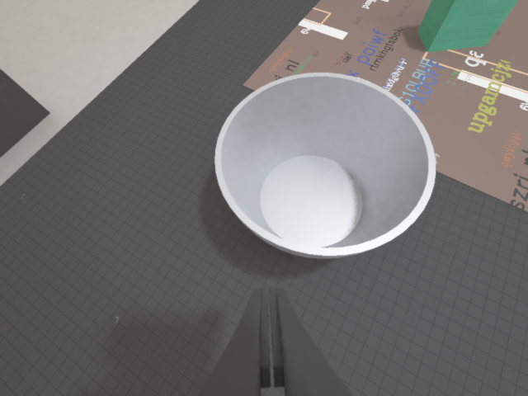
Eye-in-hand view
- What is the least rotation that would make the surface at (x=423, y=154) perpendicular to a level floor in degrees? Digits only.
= 7
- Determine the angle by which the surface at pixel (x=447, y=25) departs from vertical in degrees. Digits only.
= 0
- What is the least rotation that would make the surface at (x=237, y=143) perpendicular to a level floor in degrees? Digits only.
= 11
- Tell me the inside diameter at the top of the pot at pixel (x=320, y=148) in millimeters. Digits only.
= 133
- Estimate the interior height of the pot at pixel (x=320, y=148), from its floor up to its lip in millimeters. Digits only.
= 77
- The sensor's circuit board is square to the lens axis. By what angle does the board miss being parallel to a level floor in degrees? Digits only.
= 25
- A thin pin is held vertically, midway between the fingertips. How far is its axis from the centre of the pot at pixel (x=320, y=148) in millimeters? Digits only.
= 99
